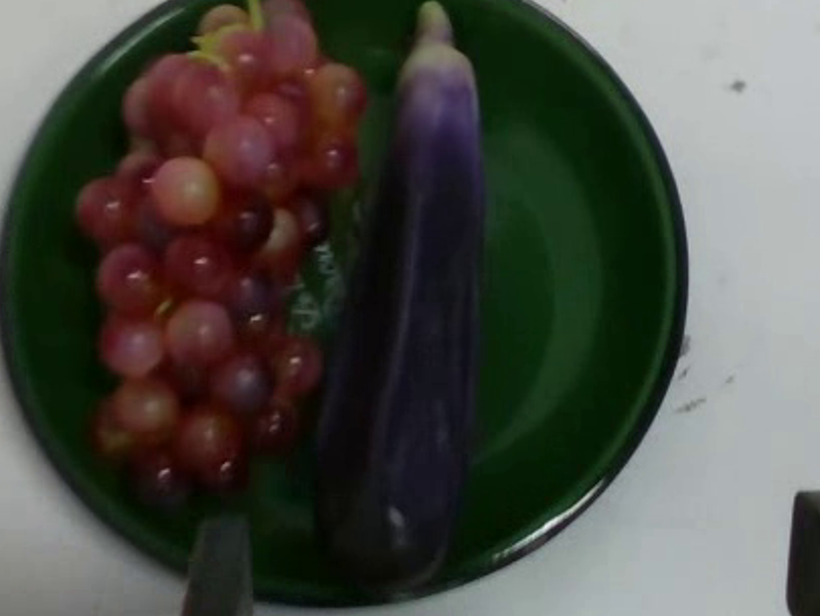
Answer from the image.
the eggplant breadth (centimeters) = 4.2
the green plate z-depth (centimeters) = 41.6
